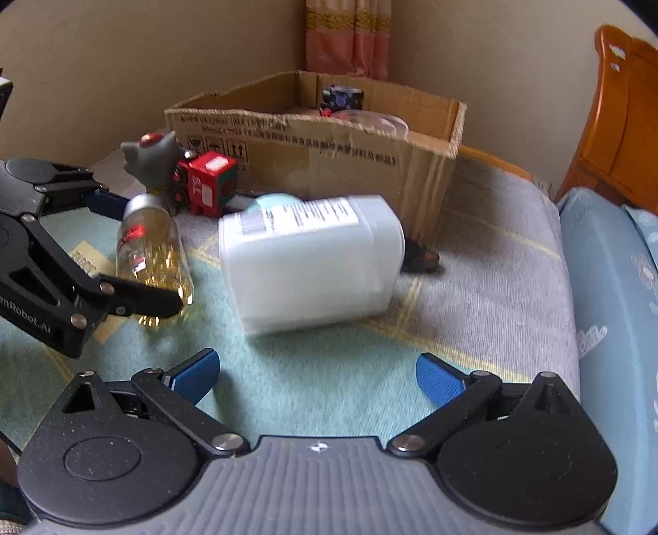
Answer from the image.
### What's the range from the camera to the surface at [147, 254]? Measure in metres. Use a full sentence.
As far as I can tell, the surface at [147, 254] is 0.150 m from the camera.

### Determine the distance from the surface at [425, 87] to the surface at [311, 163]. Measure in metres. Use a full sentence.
A straight line from the surface at [425, 87] to the surface at [311, 163] would be 0.976 m long.

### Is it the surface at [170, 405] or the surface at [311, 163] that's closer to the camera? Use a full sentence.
Measured from the camera, the closer of the surface at [170, 405] and the surface at [311, 163] is the surface at [170, 405].

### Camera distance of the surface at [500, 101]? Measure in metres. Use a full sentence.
Relative to the camera, the surface at [500, 101] sits at a depth of 0.776 m.

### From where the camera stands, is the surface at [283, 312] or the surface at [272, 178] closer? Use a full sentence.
Between the surface at [283, 312] and the surface at [272, 178], the one closer to the camera is the surface at [283, 312].

